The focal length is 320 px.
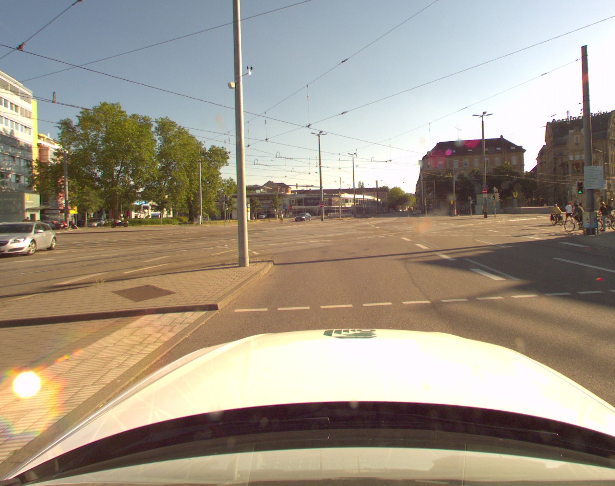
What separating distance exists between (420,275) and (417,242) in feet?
24.4

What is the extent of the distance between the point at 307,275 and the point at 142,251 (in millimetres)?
10533

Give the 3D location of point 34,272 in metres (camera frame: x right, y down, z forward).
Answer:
(-7.91, 0.78, 10.58)

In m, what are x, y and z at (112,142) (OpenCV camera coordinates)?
(-28.79, -15.00, 50.13)

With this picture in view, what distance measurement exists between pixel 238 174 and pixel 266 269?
8.49 ft

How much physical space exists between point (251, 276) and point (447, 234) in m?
14.5

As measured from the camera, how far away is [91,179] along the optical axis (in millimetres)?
61322

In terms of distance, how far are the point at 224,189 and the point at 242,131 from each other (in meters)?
65.8

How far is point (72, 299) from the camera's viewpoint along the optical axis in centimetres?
620

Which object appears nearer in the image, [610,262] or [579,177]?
[610,262]

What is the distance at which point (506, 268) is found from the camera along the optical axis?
26.7 feet

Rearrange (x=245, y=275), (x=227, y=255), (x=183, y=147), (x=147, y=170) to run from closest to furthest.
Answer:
(x=245, y=275) → (x=227, y=255) → (x=147, y=170) → (x=183, y=147)

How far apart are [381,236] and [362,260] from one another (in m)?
8.43

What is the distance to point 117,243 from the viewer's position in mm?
21553

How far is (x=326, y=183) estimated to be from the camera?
49.4m

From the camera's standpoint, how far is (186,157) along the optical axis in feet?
196

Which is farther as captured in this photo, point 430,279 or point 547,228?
point 547,228

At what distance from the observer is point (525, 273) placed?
24.2ft

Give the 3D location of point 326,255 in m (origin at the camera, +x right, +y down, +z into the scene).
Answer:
(0.73, 0.40, 11.43)

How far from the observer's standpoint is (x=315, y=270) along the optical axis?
342 inches

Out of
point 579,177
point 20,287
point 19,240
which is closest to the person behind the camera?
point 20,287

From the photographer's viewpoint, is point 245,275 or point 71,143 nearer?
point 245,275

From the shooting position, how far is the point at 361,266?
9.08 meters
